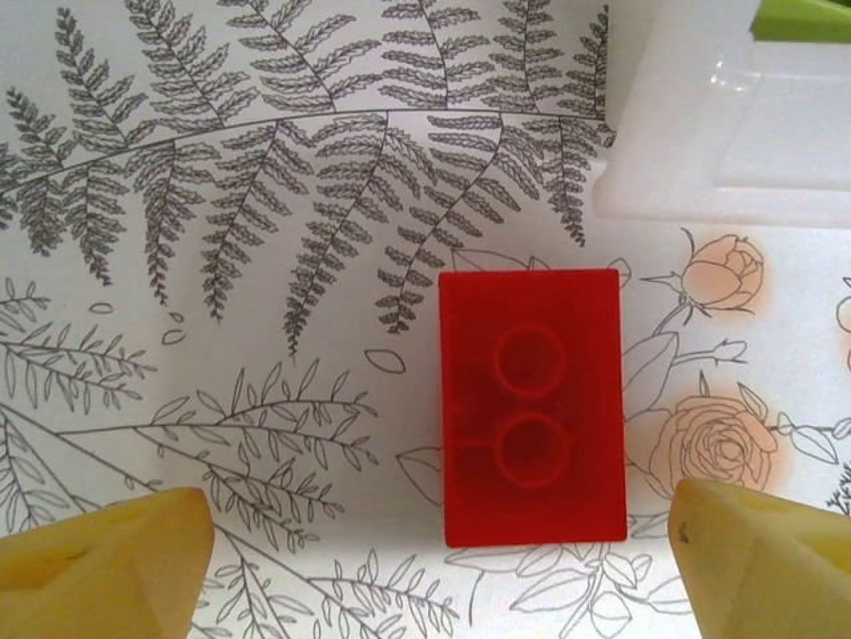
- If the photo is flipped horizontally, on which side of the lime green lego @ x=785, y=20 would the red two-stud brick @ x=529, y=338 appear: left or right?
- right
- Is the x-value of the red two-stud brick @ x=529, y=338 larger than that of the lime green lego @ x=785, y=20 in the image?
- no
